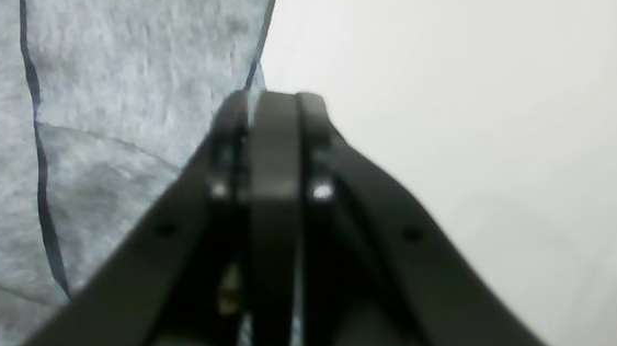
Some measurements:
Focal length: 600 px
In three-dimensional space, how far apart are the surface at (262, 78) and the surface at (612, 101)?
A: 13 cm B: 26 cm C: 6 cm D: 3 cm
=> A
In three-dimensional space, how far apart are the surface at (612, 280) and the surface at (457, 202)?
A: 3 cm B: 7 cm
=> B
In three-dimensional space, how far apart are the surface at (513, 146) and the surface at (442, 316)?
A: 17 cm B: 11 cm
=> A
